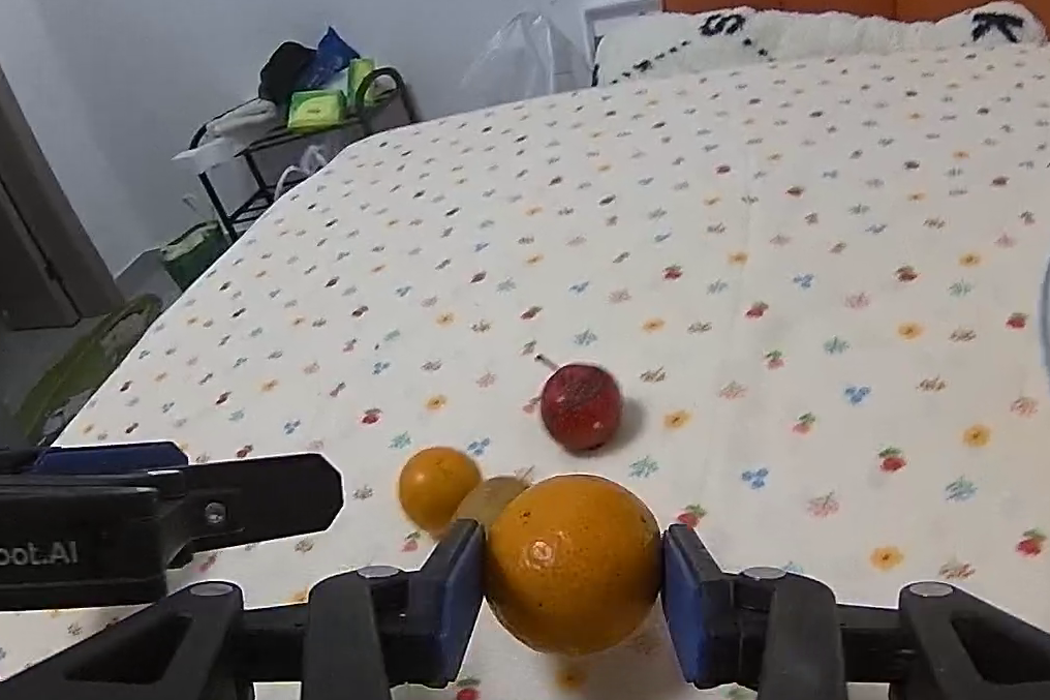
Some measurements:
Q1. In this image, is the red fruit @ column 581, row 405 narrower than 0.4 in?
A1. No

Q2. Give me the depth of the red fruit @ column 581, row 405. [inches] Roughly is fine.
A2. Approximately 9 in

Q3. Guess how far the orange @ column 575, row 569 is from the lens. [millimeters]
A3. Approximately 121 mm

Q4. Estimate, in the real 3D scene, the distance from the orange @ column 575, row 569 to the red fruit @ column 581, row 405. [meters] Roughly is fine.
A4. Approximately 0.10 m

